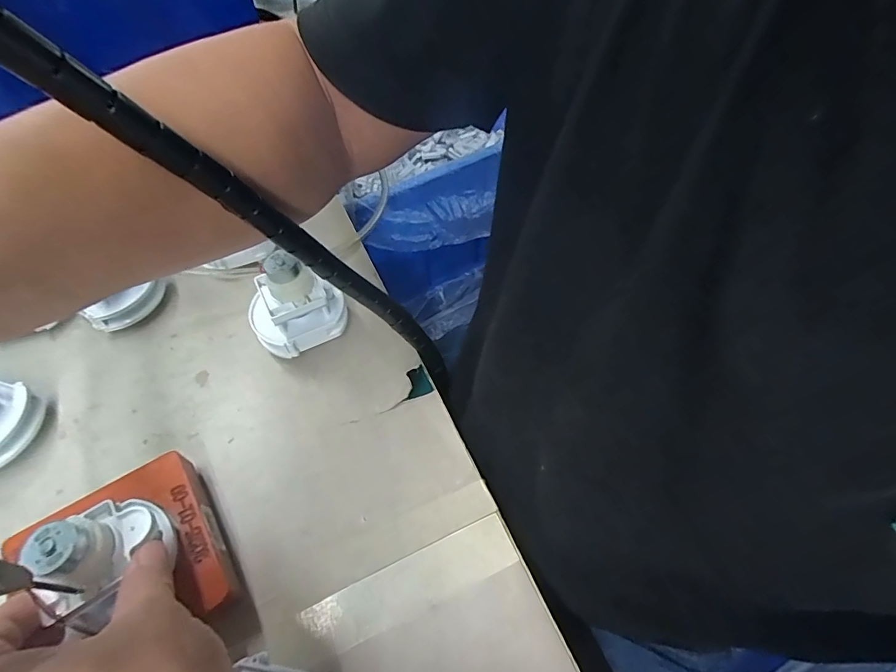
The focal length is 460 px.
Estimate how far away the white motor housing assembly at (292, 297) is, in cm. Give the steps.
Opposite edges: (261, 263), (346, 327)
Physical span ≈ 7.9 cm
Span in pixels = √((346 − 261)² + (327 − 263)²) = 106 px
Depth = focal length × physical span ÷ span in pixels = 460 × 7.9 ÷ 106 = 34.3 cm
